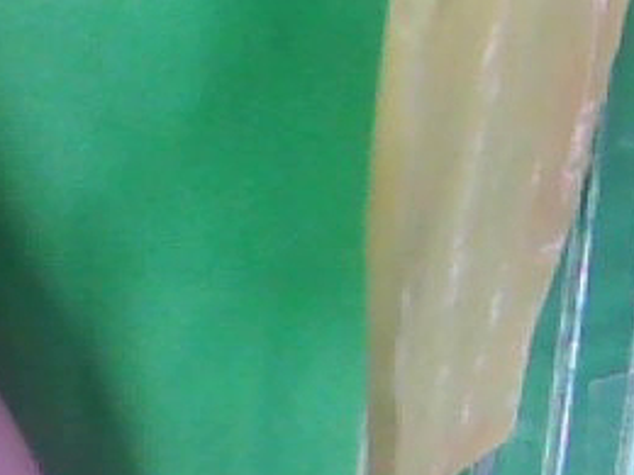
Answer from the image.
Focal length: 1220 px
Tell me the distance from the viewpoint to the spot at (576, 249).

That's 19.2cm.

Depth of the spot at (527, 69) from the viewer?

Roughly 17.1cm from the viewpoint.

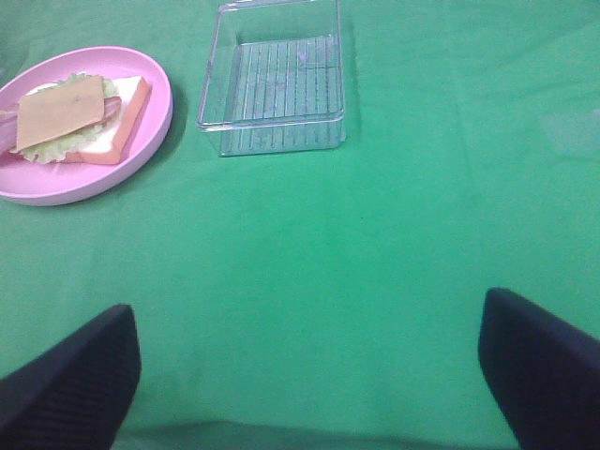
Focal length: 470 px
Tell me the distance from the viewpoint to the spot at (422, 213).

That's 38.3cm.

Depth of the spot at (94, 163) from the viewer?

Roughly 45.1cm from the viewpoint.

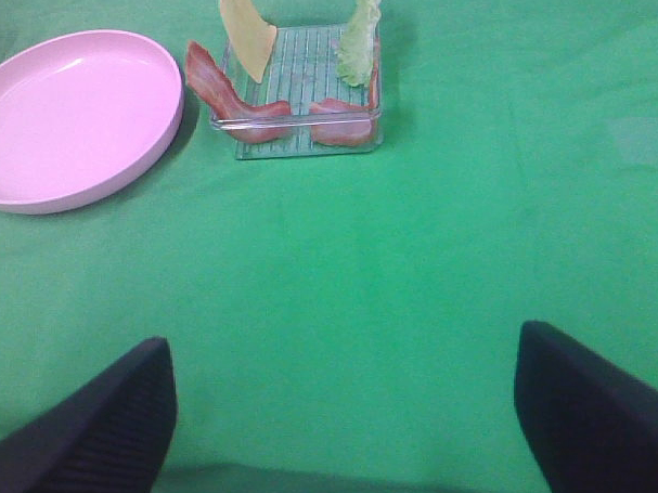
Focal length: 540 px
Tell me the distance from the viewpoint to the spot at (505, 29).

That's 49.3cm.

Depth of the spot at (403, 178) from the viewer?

Roughly 41.4cm from the viewpoint.

